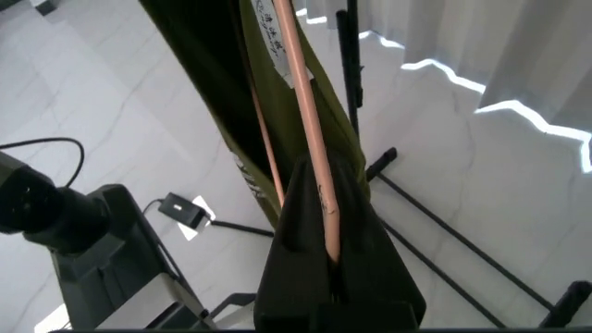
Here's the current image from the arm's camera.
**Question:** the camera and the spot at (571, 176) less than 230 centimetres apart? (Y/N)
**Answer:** Y.

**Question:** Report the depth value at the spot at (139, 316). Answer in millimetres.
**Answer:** ~377 millimetres.

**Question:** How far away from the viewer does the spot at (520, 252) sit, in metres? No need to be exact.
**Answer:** ~0.93 metres.

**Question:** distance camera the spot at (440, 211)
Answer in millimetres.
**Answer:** ~1052 millimetres.

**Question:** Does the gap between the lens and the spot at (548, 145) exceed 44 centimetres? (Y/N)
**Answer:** Y.

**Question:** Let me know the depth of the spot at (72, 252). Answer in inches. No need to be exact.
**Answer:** ~17 inches.

